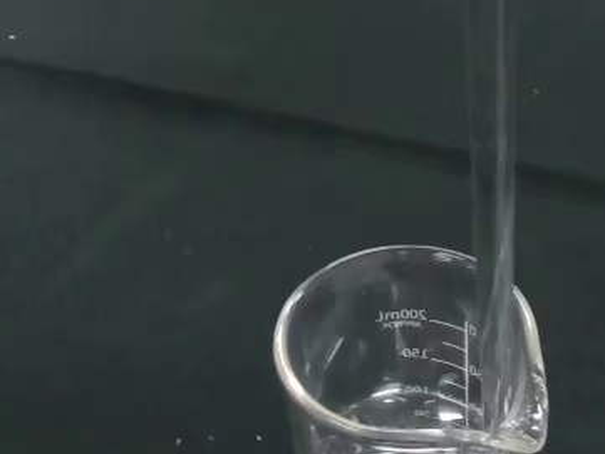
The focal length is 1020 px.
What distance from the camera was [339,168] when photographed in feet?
1.547

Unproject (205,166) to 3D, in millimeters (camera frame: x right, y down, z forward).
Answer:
(-46, -28, 482)

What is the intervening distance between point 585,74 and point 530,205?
0.108 m

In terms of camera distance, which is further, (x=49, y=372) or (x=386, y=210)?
(x=386, y=210)

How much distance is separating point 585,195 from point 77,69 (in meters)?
0.282

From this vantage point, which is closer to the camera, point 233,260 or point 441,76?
point 233,260

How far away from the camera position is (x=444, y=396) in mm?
311

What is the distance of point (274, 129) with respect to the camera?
500 millimetres

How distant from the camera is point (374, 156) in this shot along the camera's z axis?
47.5cm

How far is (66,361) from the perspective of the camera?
39.7 centimetres

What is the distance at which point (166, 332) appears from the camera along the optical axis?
0.403m

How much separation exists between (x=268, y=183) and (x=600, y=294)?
0.157m

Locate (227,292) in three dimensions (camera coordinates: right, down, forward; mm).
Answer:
(-30, 26, 416)

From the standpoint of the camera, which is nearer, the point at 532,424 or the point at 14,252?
the point at 532,424

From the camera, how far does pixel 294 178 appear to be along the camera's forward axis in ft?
1.537

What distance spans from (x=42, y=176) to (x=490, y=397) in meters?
0.275

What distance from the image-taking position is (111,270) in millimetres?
434

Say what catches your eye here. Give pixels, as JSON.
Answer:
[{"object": "thin clear glass rod", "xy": [490, 106]}]
